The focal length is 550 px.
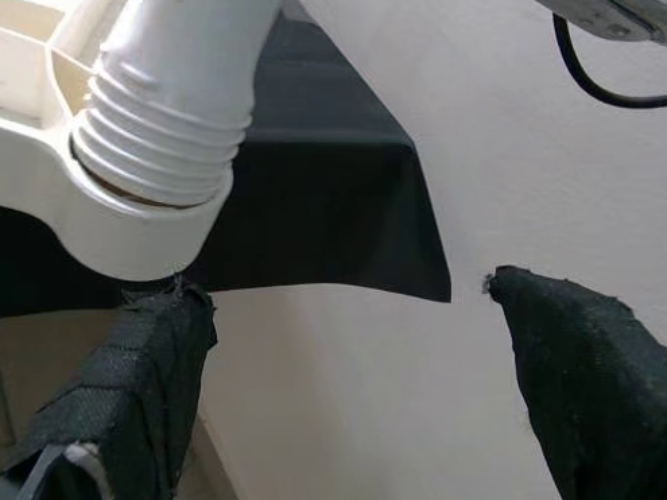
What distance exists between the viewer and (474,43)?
0.443 meters

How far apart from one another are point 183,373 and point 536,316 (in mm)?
58

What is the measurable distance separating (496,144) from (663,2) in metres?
0.267

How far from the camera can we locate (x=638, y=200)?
37.6 centimetres

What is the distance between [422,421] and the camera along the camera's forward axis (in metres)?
0.535

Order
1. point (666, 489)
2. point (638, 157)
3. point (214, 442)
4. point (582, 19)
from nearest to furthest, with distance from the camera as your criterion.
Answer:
point (666, 489), point (582, 19), point (638, 157), point (214, 442)

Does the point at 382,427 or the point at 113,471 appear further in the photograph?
the point at 382,427

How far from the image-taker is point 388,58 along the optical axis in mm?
514

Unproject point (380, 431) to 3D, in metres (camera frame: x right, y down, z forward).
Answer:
(0.050, 0.192, 0.584)

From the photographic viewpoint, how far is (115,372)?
71 mm

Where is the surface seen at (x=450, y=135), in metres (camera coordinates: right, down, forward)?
(0.101, -0.099, 0.471)

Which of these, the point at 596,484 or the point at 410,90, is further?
the point at 410,90

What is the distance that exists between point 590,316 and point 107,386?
0.220 feet

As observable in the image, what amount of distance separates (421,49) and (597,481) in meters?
0.465

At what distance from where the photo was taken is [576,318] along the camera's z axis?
0.081m

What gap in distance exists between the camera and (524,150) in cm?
42.4

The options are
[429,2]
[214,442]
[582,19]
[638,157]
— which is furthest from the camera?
[214,442]

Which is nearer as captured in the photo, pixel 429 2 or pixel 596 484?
pixel 596 484

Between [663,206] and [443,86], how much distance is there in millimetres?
197

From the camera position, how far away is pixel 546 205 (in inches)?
16.48

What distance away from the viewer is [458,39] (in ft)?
1.493

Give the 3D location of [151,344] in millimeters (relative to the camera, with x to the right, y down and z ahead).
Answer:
(-26, 13, 78)
